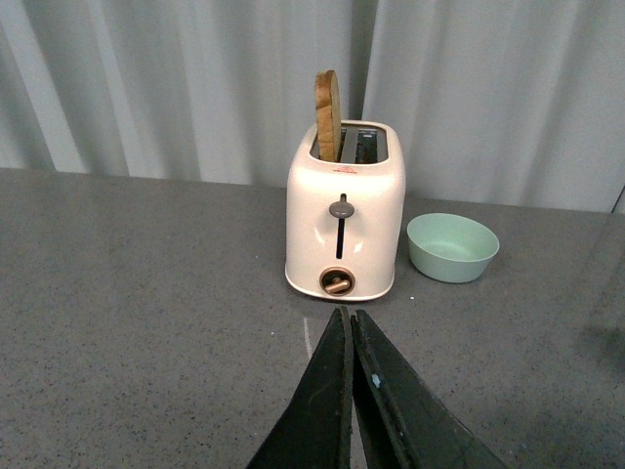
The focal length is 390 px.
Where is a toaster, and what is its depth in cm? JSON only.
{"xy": [344, 204], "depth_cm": 36.6}
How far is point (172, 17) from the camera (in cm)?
60.1
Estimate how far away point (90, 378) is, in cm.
36.6
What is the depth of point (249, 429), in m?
0.326
